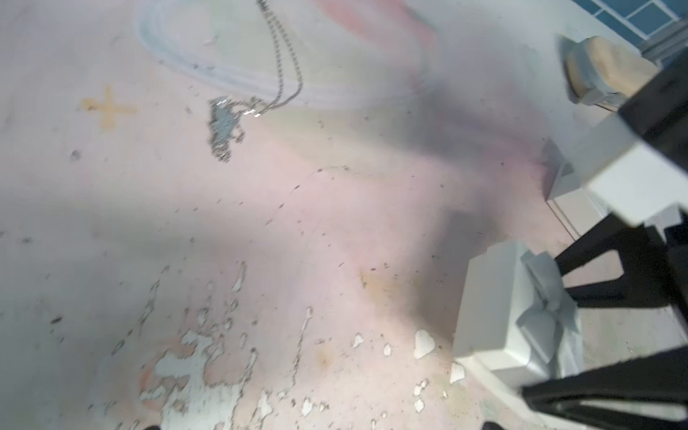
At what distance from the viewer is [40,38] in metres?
0.153

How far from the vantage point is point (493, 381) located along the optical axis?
0.560ft

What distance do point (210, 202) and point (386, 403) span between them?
0.155 metres

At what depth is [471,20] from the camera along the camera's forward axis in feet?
1.227

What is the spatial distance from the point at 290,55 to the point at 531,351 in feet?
0.731

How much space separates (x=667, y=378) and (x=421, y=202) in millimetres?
159

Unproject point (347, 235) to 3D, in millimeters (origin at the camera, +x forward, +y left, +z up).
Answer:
(211, -1, -14)

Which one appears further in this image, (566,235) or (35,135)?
(566,235)

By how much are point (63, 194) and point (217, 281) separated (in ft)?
0.257

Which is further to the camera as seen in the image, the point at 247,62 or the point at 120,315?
the point at 247,62

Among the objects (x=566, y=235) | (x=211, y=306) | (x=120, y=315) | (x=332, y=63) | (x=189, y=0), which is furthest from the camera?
(x=566, y=235)

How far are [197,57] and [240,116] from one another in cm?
4.0

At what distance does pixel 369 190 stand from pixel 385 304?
7.5 centimetres

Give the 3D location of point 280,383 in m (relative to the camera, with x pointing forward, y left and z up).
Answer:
(0.162, 0.035, -0.085)

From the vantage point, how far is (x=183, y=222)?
0.526ft

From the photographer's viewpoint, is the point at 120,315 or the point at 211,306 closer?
the point at 120,315

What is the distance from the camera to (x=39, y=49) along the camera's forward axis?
151 mm

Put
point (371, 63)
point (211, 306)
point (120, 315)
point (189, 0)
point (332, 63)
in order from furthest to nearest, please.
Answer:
point (371, 63) → point (332, 63) → point (189, 0) → point (211, 306) → point (120, 315)

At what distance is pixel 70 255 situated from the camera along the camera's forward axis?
0.132 m

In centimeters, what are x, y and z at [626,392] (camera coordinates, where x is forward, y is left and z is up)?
(13.4, -11.7, -6.9)

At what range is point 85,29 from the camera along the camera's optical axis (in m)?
0.165

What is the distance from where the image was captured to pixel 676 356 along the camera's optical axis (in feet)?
0.430

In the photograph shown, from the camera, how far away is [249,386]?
0.503 ft
